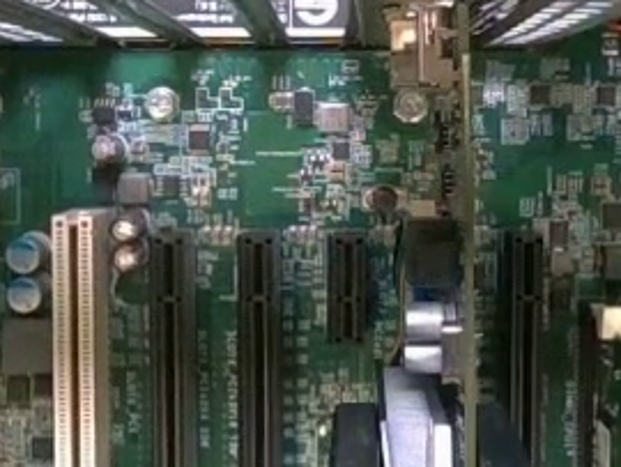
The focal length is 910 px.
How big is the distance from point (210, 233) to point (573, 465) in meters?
0.10

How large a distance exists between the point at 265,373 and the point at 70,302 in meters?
0.05

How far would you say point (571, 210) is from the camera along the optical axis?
0.21m

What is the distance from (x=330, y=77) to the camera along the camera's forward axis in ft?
0.69

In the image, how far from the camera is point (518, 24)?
5.97 inches

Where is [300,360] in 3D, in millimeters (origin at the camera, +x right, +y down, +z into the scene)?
(-2, 30, 219)

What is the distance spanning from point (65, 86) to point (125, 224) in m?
0.04

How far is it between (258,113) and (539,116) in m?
0.07

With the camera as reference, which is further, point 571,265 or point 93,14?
point 571,265

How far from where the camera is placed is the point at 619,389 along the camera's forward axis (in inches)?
8.53

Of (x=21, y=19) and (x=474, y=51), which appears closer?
(x=21, y=19)

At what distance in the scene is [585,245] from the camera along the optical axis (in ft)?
0.70

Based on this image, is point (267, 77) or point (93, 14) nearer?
point (93, 14)

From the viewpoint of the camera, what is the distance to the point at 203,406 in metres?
0.22

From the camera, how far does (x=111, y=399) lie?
0.22 metres

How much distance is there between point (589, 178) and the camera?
21.3cm

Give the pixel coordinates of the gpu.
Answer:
(431, 286)

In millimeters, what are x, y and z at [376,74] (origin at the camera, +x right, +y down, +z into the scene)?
(16, -38, 212)
